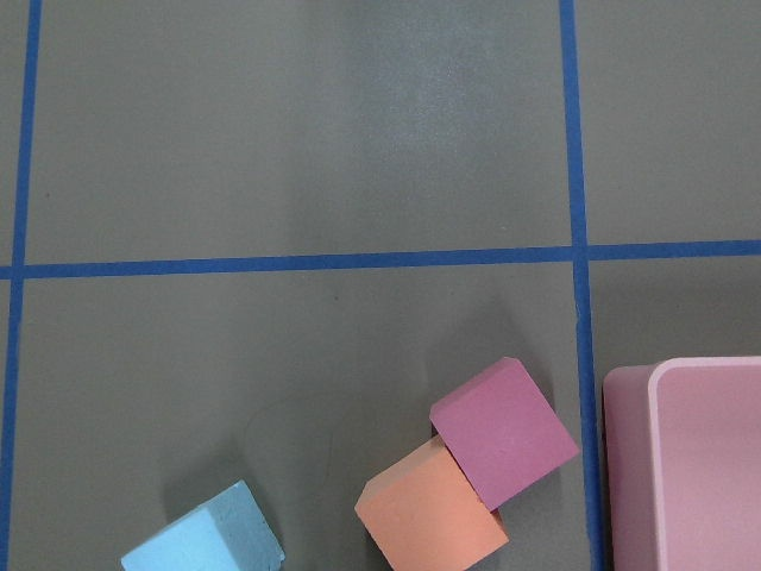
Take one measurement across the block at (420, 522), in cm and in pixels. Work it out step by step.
Real size ≈ 6.1 cm
Edge pixels: (381, 549), (471, 489)
Size in the image = √((471 - 381)² + (549 - 489)²) = 108 px
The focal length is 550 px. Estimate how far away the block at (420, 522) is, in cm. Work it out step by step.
Distance = focal length × real size / size in the image = 550 × 6.1 / 108 = 31.1 cm
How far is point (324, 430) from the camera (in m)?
0.375
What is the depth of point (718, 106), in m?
0.373
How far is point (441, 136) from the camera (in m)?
0.387
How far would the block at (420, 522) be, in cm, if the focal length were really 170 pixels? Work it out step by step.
Distance = focal length × real size / size in the image = 170 × 6.1 / 108 = 9.6 cm
